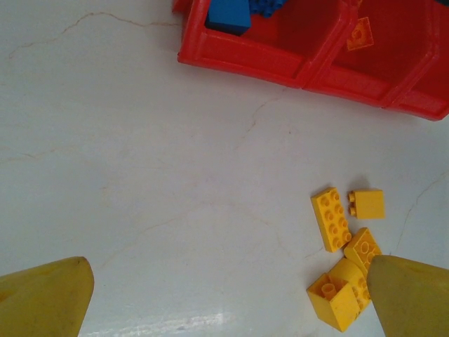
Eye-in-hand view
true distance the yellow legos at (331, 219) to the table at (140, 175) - 19.8 cm
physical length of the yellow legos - 6.5 cm
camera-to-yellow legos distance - 28.9 cm
